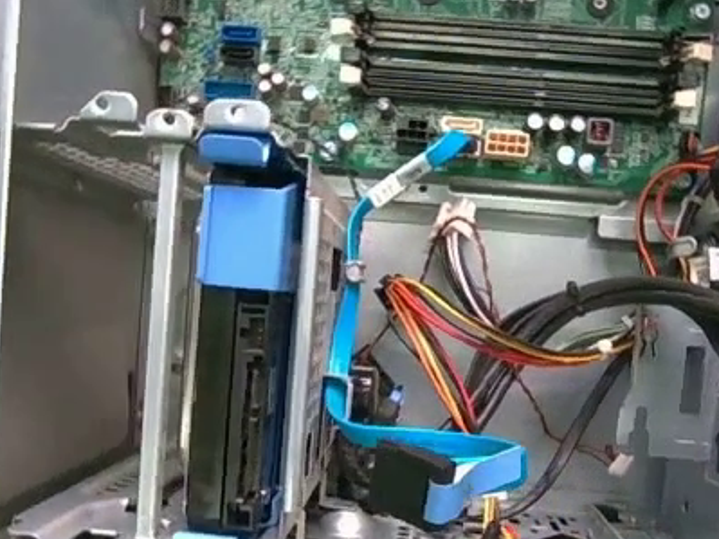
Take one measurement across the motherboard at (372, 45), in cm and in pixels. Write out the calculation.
Physical size ~ 23.5 cm
Opposite edges: (159, 45), (710, 45)
Size in the image = 710 - 159 = 551 px
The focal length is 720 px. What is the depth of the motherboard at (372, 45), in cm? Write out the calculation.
Distance = focal length * physical size / size in the image = 720 * 23.5 / 551 = 30.7 cm
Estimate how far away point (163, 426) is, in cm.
19.5
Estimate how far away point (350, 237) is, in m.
0.268
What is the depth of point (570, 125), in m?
0.311
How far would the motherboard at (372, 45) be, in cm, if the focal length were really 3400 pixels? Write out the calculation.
Distance = focal length * physical size / size in the image = 3400 * 23.5 / 551 = 145.0 cm
